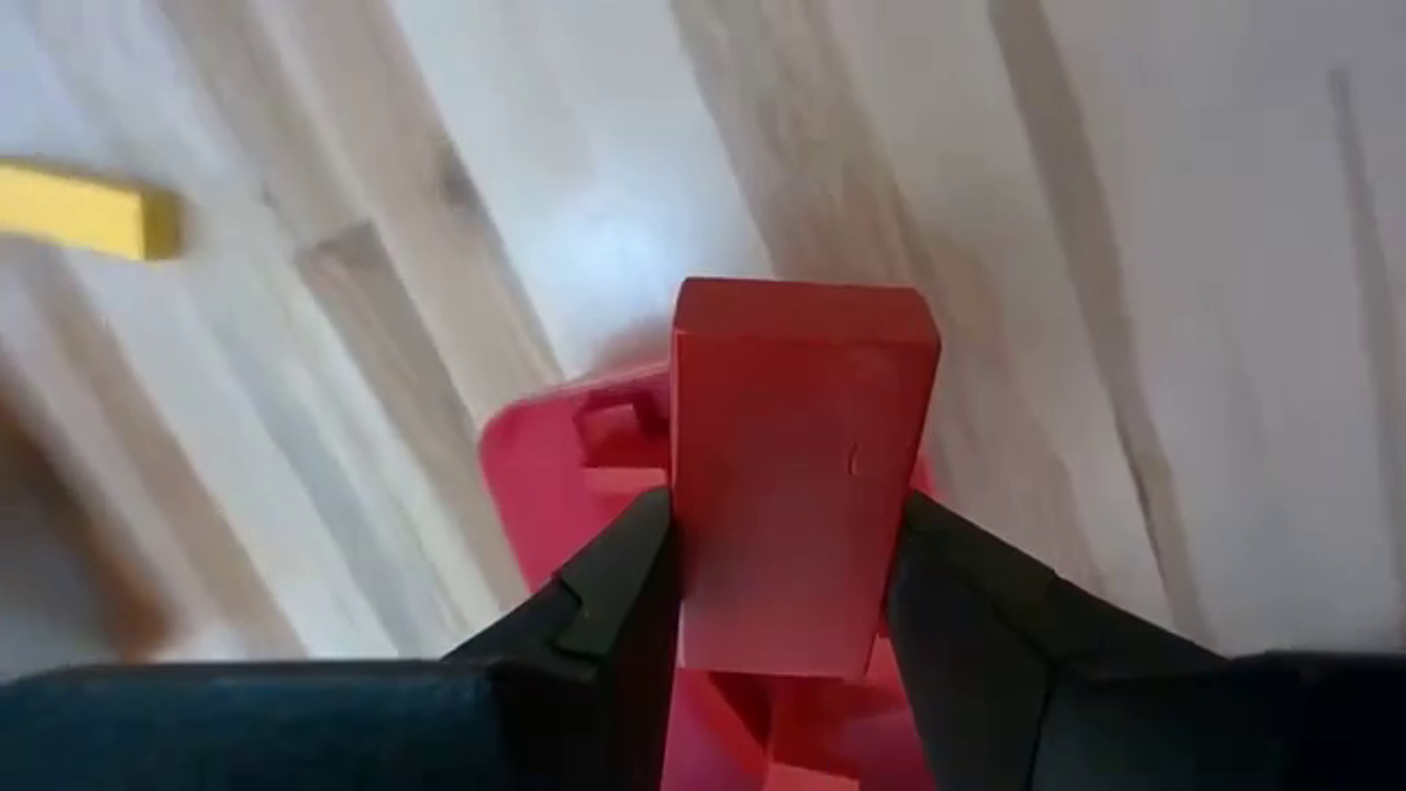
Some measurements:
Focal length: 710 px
from the camera's view, the small red rectangular block at <802, 354> is, relative to the yellow block at <115, 218>, on the right.
Looking at the image, the small red rectangular block at <802, 354> is positioned relative to the yellow block at <115, 218> in this vertical direction: down.
the depth move for the yellow block at <115, 218> to reach the small red rectangular block at <802, 354>, relative to the camera, is closer
